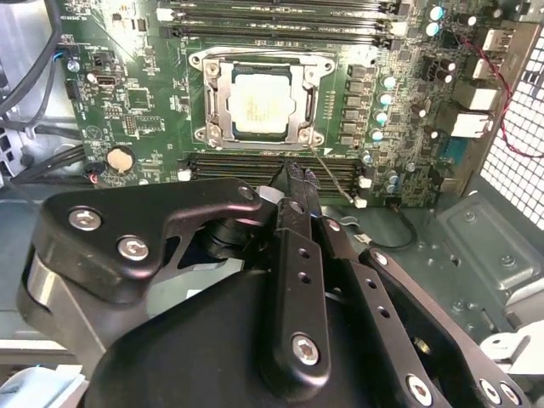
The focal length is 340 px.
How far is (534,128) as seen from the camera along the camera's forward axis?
0.652 ft

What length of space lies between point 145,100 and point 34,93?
0.09 meters

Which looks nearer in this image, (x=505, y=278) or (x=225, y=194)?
(x=225, y=194)

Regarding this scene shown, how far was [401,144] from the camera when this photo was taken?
273mm

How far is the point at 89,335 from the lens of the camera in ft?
0.21

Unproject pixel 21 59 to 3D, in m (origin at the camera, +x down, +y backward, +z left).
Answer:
(-0.107, -0.248, 0.185)

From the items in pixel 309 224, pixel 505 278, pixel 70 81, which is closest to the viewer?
pixel 309 224

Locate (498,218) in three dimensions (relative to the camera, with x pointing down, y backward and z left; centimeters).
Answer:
(1.1, -22.0, -15.0)

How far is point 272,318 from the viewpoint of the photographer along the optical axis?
68mm

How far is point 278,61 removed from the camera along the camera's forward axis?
236mm

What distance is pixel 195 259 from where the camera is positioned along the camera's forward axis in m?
0.10

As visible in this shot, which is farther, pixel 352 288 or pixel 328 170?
pixel 328 170

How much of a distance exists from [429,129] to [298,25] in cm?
12.7

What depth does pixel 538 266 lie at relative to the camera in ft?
0.60

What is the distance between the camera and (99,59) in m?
0.24

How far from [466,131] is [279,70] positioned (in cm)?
14.0

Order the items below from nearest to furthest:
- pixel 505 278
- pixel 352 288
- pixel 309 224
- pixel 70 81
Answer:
pixel 352 288
pixel 309 224
pixel 505 278
pixel 70 81

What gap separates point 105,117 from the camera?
0.26 metres

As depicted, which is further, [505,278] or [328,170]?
[328,170]

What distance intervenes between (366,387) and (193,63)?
0.23 m

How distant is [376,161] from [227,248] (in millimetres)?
208

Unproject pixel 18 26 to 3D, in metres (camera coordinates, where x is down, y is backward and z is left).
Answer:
(-0.125, -0.237, 0.179)
